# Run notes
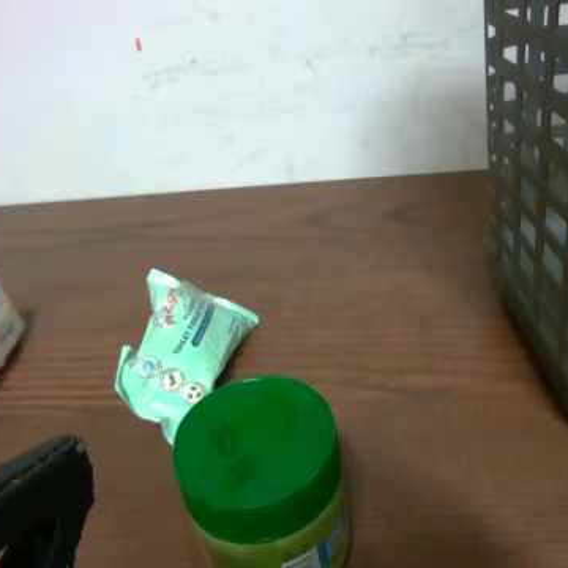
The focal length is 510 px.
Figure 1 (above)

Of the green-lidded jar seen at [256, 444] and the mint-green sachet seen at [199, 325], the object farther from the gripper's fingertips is the mint-green sachet.
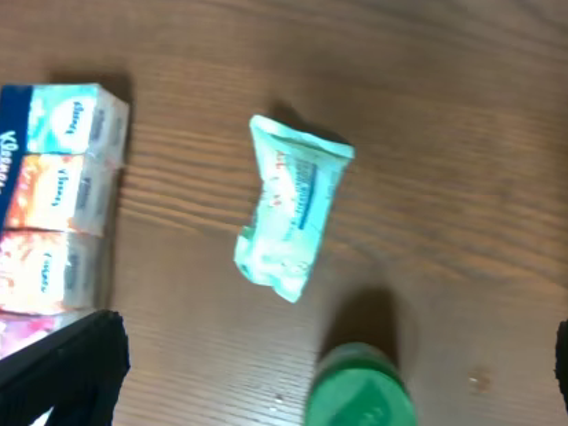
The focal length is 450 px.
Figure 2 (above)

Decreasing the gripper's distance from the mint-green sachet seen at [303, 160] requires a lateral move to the left.
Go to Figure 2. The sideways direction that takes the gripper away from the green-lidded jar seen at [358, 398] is left.
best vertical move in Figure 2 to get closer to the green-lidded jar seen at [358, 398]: down
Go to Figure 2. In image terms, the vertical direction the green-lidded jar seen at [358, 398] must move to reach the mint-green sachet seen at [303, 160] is up.
